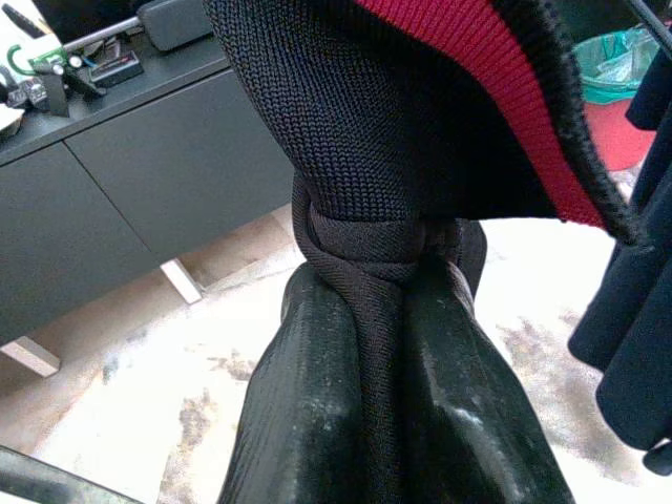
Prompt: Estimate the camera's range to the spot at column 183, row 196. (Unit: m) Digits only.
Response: 0.854

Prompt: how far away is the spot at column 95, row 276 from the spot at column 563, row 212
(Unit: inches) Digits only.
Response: 38.9

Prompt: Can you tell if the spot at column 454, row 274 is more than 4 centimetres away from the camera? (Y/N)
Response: Y

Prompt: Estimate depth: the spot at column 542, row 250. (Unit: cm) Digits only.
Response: 100.0

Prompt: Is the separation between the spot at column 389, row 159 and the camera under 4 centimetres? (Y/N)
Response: N

